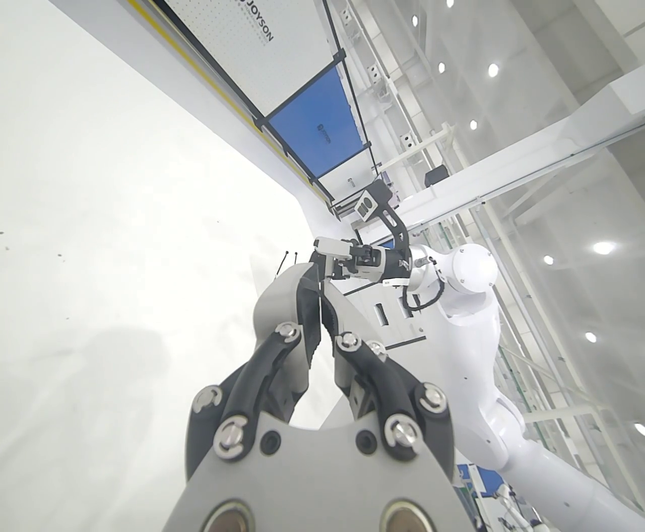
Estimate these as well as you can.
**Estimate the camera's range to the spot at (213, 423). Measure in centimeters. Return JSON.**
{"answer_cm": 6.4}

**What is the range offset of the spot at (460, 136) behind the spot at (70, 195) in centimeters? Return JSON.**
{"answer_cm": 377.4}

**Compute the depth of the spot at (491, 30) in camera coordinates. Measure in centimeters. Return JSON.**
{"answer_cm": 296.7}

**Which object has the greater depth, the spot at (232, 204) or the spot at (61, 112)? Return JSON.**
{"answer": "spot at (232, 204)"}

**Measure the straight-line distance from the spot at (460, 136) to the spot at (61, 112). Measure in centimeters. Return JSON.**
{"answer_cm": 519.8}

